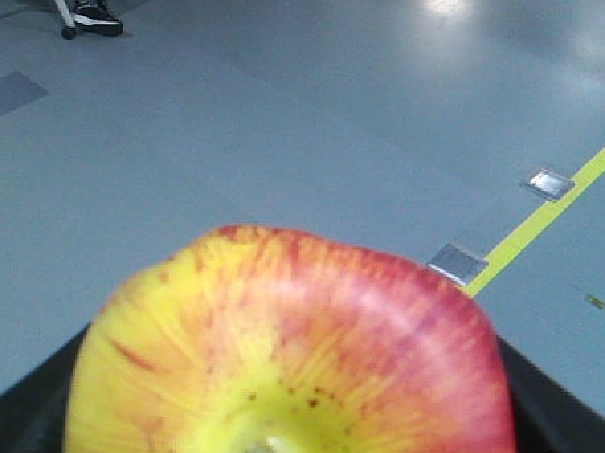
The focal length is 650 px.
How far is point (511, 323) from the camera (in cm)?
153.9
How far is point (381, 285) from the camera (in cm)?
9.3
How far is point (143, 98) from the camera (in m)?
2.367
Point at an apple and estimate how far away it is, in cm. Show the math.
Pixel: (285, 387)
Opposite edges: (72, 386), (506, 386)
Apparent size = 506 - 72 = 434 px
Real size ≈ 5.9 cm
Distance from the camera = focal length × real size / apparent size = 650 × 5.9 / 434 = 8.8 cm
